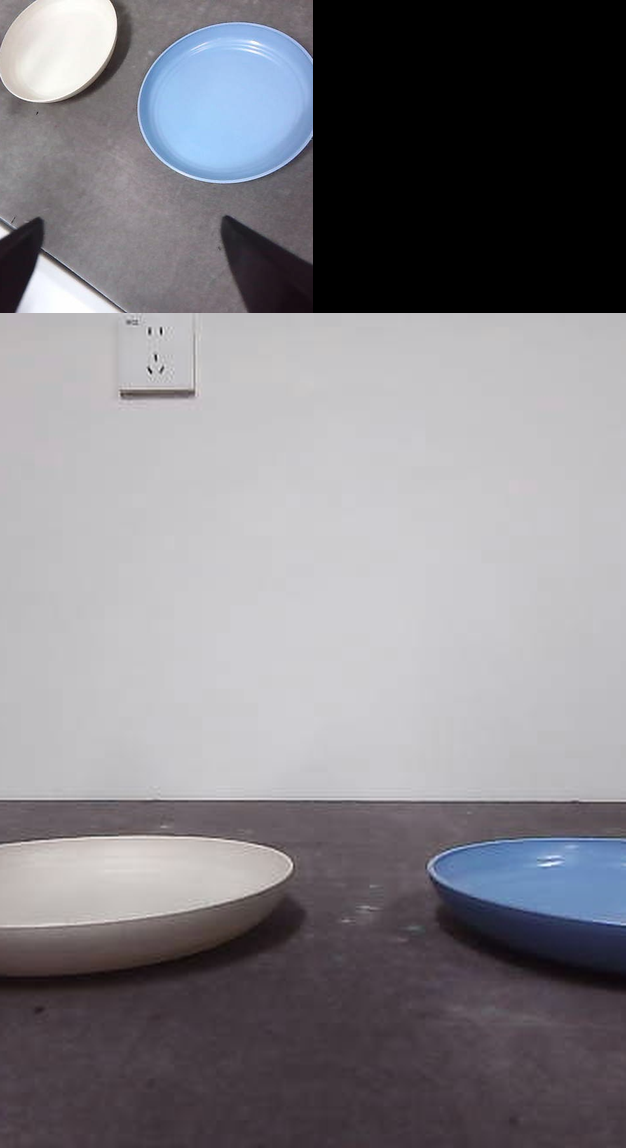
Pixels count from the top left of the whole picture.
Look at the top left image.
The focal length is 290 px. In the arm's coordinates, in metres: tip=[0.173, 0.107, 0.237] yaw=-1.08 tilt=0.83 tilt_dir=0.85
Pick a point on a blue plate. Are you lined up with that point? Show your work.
Blue plate: at (231, 100)
Where the gripper would land if it went straight down: (202, 257)
Offset right in the picture ≈ 0.049 m
Offset up in the picture ≈ 0.177 m
Picture right, in the arm's axes = (cos(yaw), sin(yaw)) = (cos(-1.08), sin(-1.08)) = (0.471, -0.882)
Picture up, in the arm's axes = (-sin(yaw), cos(yaw)) = (0.882, 0.471)
Move = offset right × picture right + offset up × picture up = 0.049 × (0.471, -0.882) + 0.177 × (0.882, 0.471) = (0.179, 0.040) m
Target = tip + move = (0.173, 0.107) + (0.179, 0.040) = (0.352, 0.147) m
Distance to move = √(0.179² + 0.040²) = 0.183 m
Lined up (within 0.02 m)? 0.183 ≥ 0.02, so no
